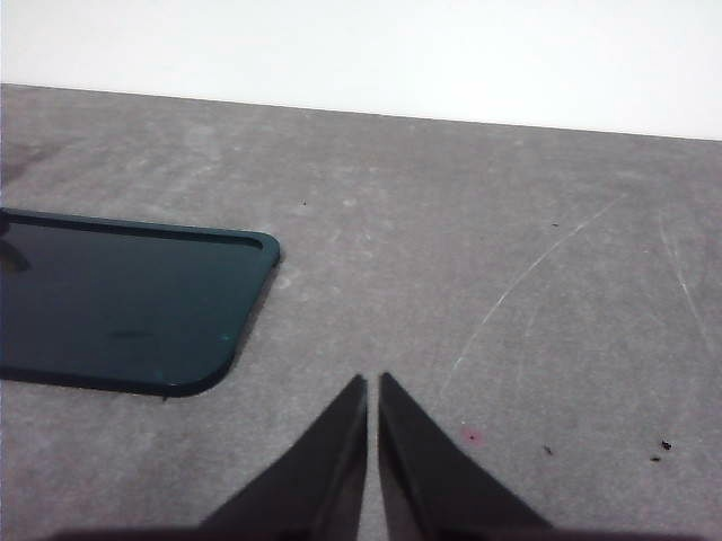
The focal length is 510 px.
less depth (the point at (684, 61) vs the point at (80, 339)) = point at (80, 339)
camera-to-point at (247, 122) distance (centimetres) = 63.4
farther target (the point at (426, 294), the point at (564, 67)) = point at (564, 67)
